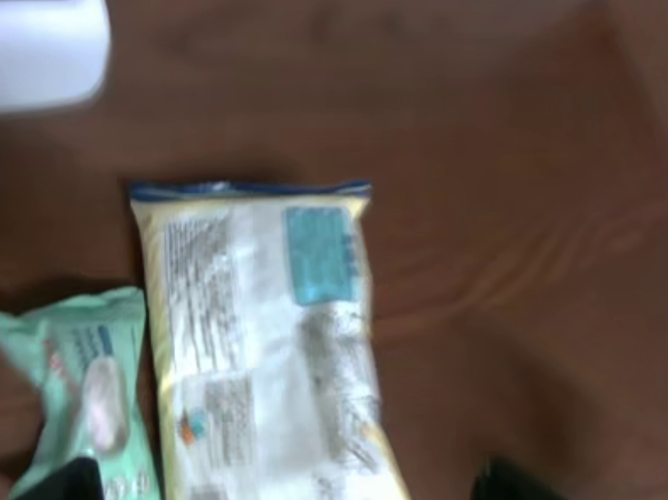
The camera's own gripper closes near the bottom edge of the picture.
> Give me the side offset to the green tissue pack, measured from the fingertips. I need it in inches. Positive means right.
-3.9
